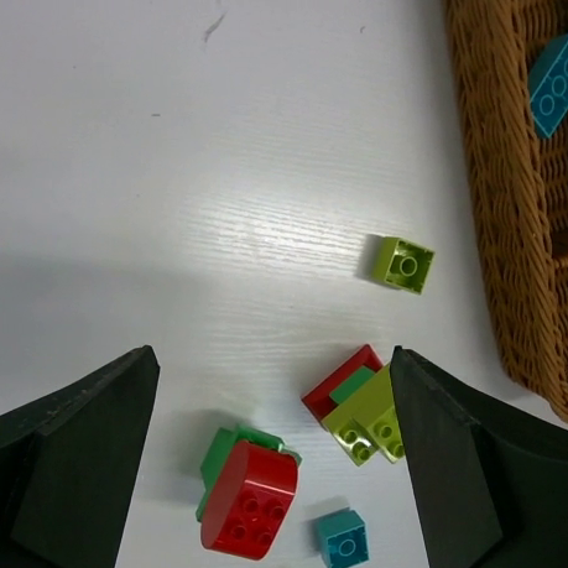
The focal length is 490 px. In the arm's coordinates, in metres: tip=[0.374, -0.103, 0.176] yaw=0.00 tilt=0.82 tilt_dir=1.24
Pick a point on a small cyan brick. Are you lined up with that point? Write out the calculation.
Small cyan brick: at (340, 540)
Spot straight below the gripper: (196, 299)
Gap right in the image ~ 0.096 m
Gap up in the image ~ -0.179 m
Image right, in the arm's axes = (cos(yaw), sin(yaw)) = (cos(0.00), sin(0.00)) = (1.000, 0.000)
Image up, in the arm's axes = (-sin(yaw), cos(yaw)) = (0.000, 1.000)
Move = gap right * image right + gap up * image up = 0.096 * (1.000, 0.000) + (-0.179) * (0.000, 1.000) = (0.096, -0.179) m
New position = tip + move = (0.374, -0.103) + (0.096, -0.179) = (0.470, -0.282) m
Distance to move = sqrt(0.096**2 + (-0.179)**2) = 0.203 m
Lined up (within 0.02 m)? 0.203 >= 0.02, so no
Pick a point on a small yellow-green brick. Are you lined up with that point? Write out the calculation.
Small yellow-green brick: at (404, 264)
Spot straight below the gripper: (196, 299)
Gap right in the image ~ 0.141 m
Gap up in the image ~ 0.020 m
Image right, in the arm's axes = (cos(yaw), sin(yaw)) = (cos(0.00), sin(0.00)) = (1.000, 0.000)
Image up, in the arm's axes = (-sin(yaw), cos(yaw)) = (0.000, 1.000)
Move = gap right * image right + gap up * image up = 0.141 * (1.000, 0.000) + 0.020 * (0.000, 1.000) = (0.141, 0.020) m
New position = tip + move = (0.374, -0.103) + (0.141, 0.020) = (0.515, -0.083) m
Distance to move = sqrt(0.141**2 + 0.020**2) = 0.142 m
Lined up (within 0.02 m)? 0.142 >= 0.02, so no
